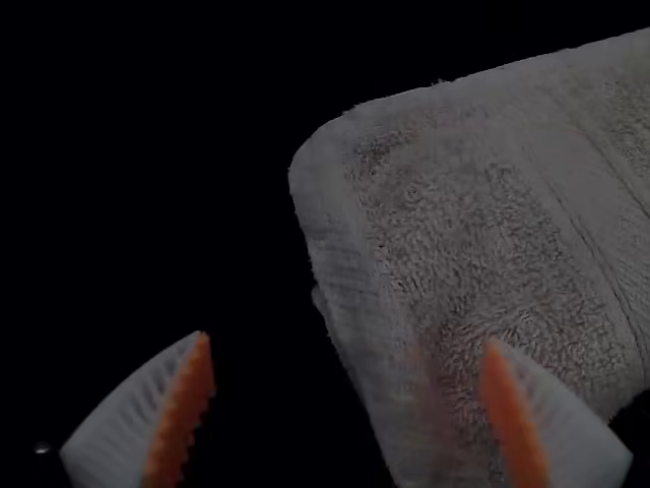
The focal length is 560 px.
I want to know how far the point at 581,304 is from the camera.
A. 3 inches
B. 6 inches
B
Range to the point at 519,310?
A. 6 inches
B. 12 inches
A
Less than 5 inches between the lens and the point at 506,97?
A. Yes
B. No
B
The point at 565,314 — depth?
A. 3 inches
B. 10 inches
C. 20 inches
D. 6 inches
D
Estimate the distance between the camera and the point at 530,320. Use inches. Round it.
6 inches
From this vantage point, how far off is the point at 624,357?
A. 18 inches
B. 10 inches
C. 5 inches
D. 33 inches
C
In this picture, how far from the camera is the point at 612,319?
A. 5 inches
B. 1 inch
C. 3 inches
A
